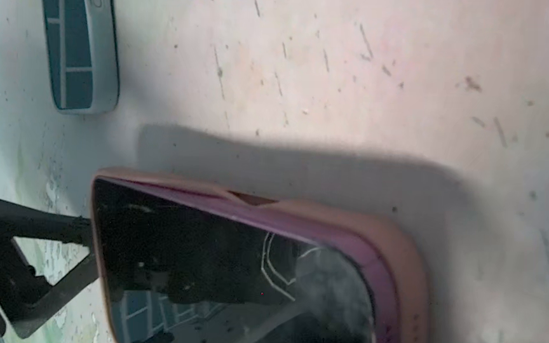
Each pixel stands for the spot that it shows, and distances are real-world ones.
line length point (56, 98) to point (354, 300) = 22.6 centimeters.
true distance point (289, 303) to point (351, 181) = 3.1 centimeters.
d_depth(point (38, 145), point (434, 179)) = 25.1 centimeters.
measured depth of point (351, 181) = 10.6 centimeters.
nearest pick (point (5, 224), point (289, 303)) = Point (289, 303).
dist point (5, 224) to point (434, 179) = 17.3 centimeters.
viewer distance to point (354, 300) = 8.1 centimeters.
sensor-to-point (56, 98) distance = 25.4 centimeters.
